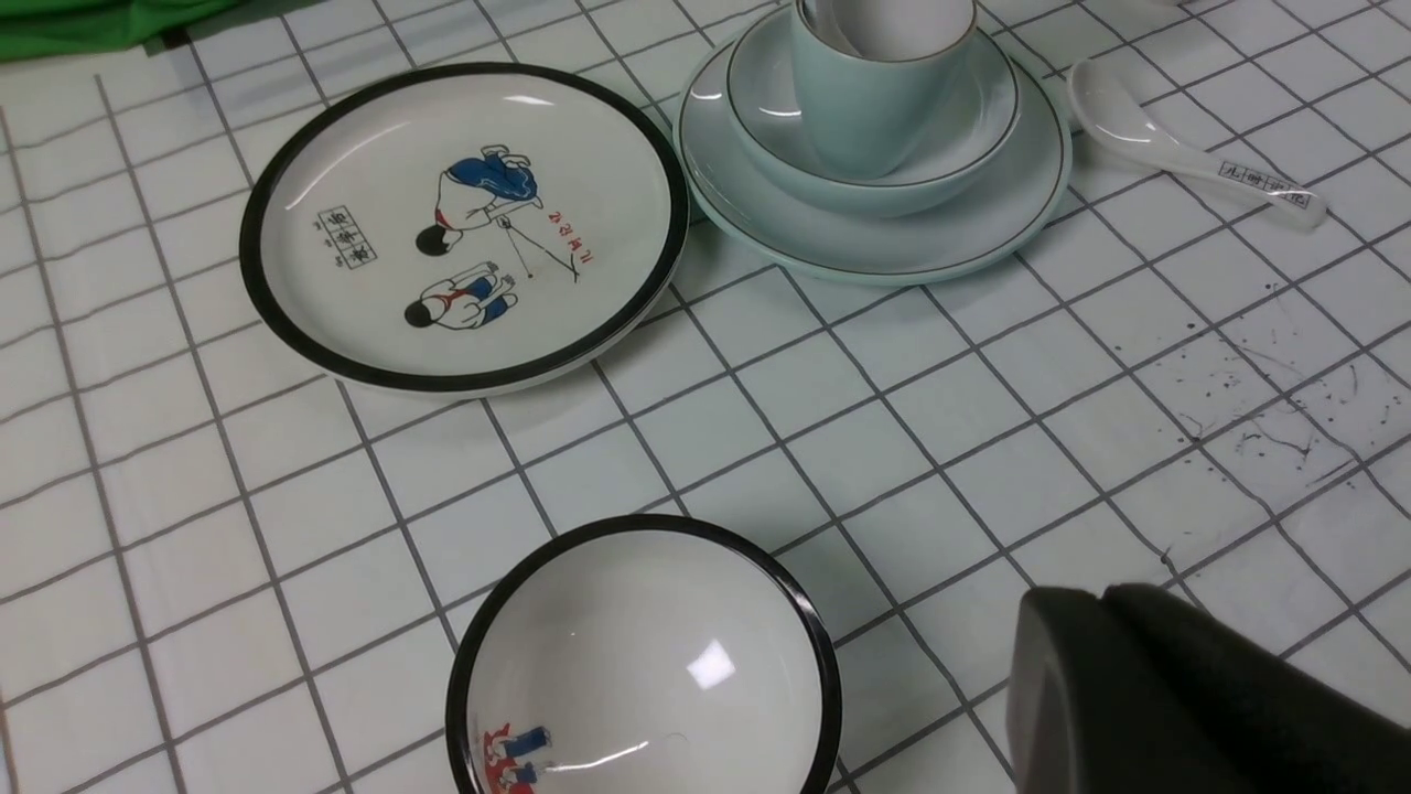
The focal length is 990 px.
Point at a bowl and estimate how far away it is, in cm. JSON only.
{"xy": [644, 674], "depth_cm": 33.4}
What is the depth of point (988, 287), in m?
0.442
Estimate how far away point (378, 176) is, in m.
0.461
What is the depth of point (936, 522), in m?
0.380
